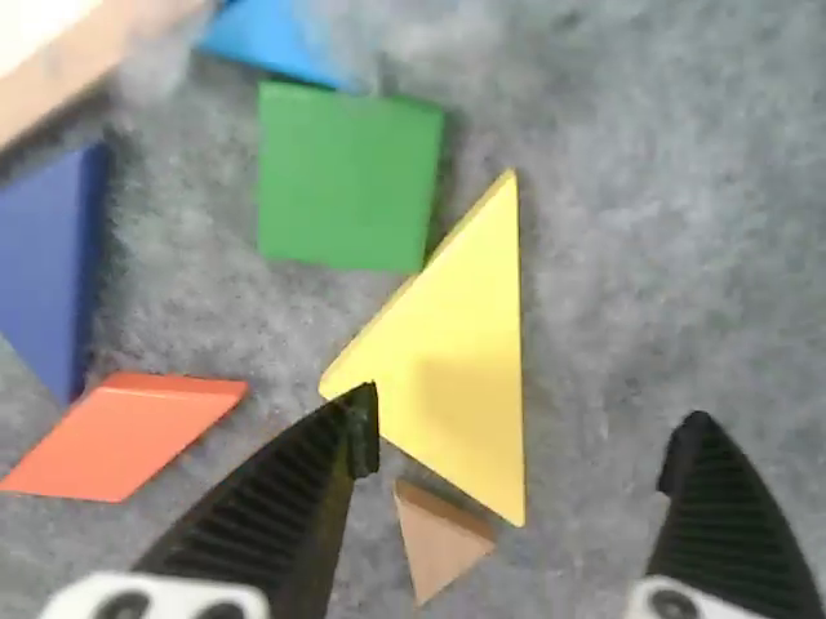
The distance from the camera to the small brown triangle located at (439, 540) comes out to 17 cm.
The green square measures 4 cm across.
The vector from the small brown triangle located at (439, 540) to the green square located at (345, 174) has a length of 11 cm.
In camera coordinates, the yellow triangle located at (458, 355) has a depth of 14 cm.
Seen from the camera, the green square lies at a depth of 12 cm.
